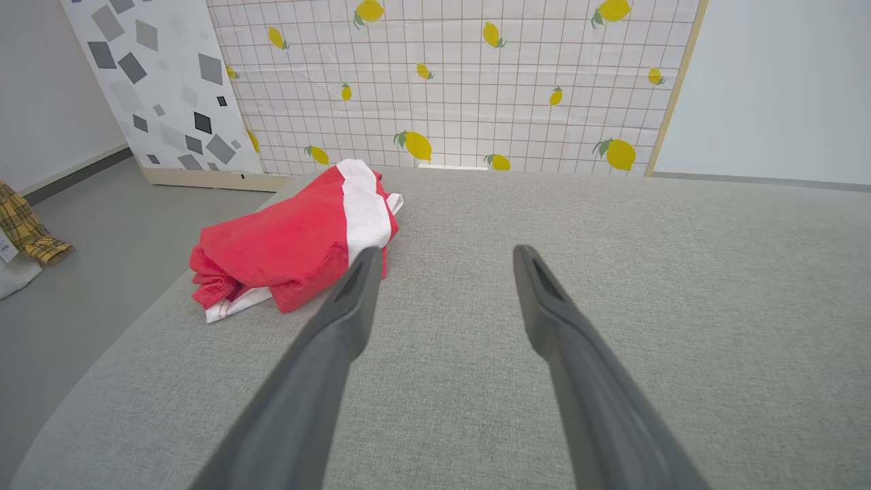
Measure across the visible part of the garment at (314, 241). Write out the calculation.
Actual span ≈ 20.6 cm
Edges: (196, 300), (402, 199)
Span in the image = √((402 - 196)² + (300 - 199)²) = 229 px
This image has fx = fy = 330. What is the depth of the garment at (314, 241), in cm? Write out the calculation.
Distance = focal length × actual span / span in the image = 330 × 20.6 / 229 = 29.7 cm
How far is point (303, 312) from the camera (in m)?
0.288
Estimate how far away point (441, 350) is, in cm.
25.1
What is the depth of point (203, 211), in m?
1.156
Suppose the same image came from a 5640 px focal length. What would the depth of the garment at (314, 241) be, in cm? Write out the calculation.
Distance = focal length × actual span / span in the image = 5640 × 20.6 / 229 = 507.4 cm
